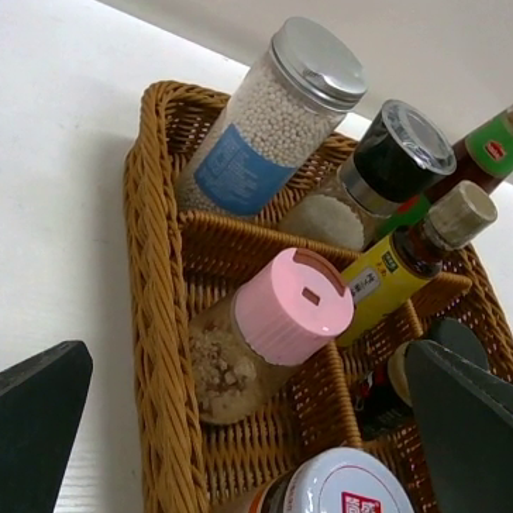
[INFO] sideways offset of the white-lidded jar at pixel x=296, y=93 from fingertips: 2cm to the right
[INFO] required lateral move for the small yellow-labelled bottle at pixel x=403, y=262: right
[INFO] the red label at pixel x=362, y=510 horizontal side vs hand: right
[INFO] finger-to-pink-lidded jar at pixel x=250, y=341 gap: 11cm
[INFO] end effector advance needed to reach the small yellow-labelled bottle at pixel x=403, y=262: 13cm
